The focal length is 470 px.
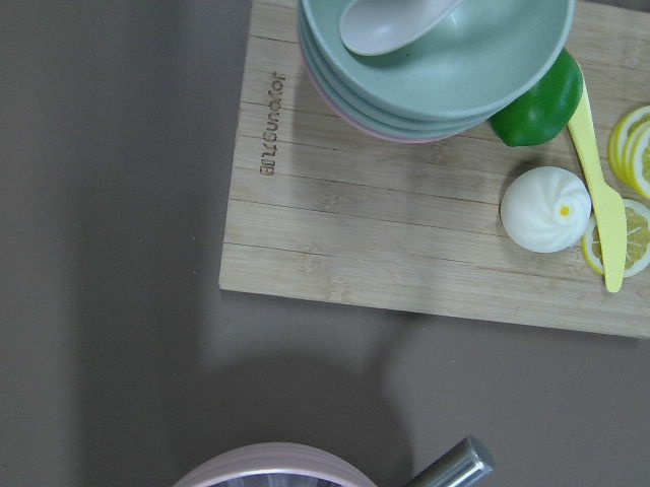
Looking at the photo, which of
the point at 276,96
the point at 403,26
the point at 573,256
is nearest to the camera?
the point at 403,26

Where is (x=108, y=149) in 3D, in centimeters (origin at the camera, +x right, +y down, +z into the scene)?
(-15.5, -6.6, 33.3)

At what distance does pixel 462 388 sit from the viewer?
36.4cm

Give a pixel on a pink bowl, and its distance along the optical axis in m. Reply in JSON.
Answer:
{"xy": [269, 467], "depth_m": 0.264}

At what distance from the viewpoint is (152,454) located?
35.0 centimetres

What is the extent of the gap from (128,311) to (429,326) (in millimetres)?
224

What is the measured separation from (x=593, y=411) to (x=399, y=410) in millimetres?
157

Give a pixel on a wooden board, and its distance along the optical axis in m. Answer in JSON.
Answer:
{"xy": [406, 233], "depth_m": 0.337}

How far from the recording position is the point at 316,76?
0.828ft

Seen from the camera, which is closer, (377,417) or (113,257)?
(113,257)

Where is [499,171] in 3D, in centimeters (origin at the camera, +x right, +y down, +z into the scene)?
(12.5, -5.1, 33.9)

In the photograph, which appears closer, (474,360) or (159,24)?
(159,24)

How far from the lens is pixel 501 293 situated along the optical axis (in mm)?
346

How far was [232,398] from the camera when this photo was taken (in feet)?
1.153

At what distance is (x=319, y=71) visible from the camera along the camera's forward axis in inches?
9.64

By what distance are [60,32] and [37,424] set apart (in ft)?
0.923

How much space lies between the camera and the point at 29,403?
13.41 inches

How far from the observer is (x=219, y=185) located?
0.340 meters

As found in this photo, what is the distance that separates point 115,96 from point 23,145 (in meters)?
0.072
